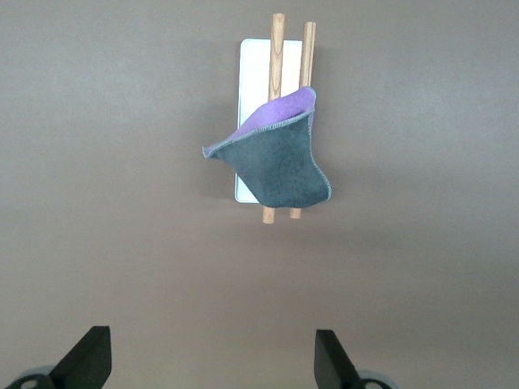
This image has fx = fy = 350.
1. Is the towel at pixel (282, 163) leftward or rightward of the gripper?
Right
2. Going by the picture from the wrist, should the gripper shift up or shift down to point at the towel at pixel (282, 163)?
Up
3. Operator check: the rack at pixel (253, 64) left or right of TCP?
Right
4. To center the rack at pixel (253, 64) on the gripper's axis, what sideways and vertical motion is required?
Right: 0.036 m, then up: 0.252 m
